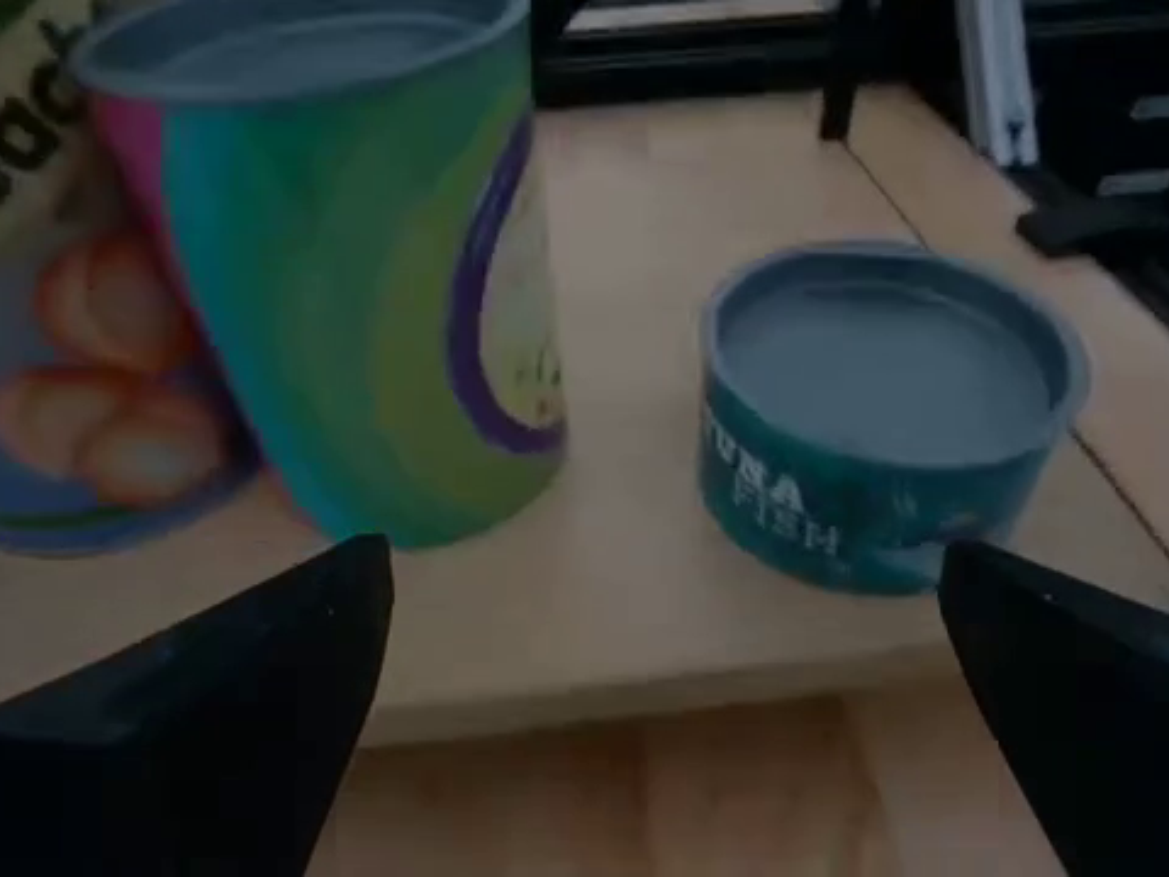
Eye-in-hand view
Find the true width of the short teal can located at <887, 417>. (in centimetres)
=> About 6.3 cm across.
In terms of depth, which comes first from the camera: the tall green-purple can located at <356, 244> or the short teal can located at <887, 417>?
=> It looks like the tall green-purple can is nearer.
